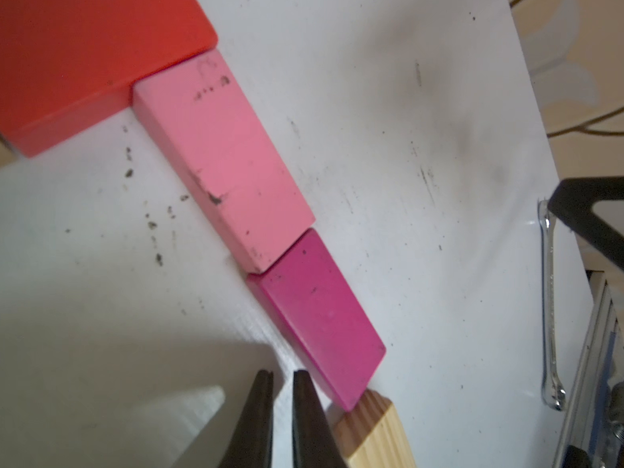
Depth reading at the spot at x=415, y=244 in inches?

5.9 in

which one closer to camera, the spot at x=531, y=378 or the spot at x=459, y=199?

the spot at x=459, y=199

Give me the direct distance from the spot at x=60, y=420 to the spot at x=531, y=378. Use inches.

11.6 in

Ranking the spot at x=263, y=319 and the spot at x=459, y=125 by distance from the camera, which comes out farther?

the spot at x=459, y=125

